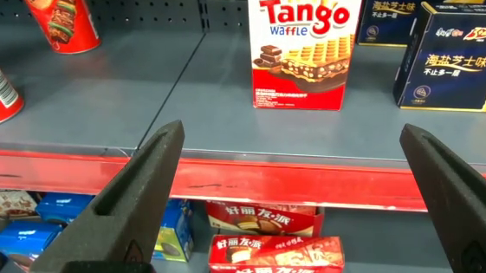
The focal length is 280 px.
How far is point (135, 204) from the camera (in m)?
0.080
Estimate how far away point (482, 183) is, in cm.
8.7
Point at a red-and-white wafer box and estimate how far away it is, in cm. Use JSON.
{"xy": [300, 43], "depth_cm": 27.2}
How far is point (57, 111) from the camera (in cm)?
31.6
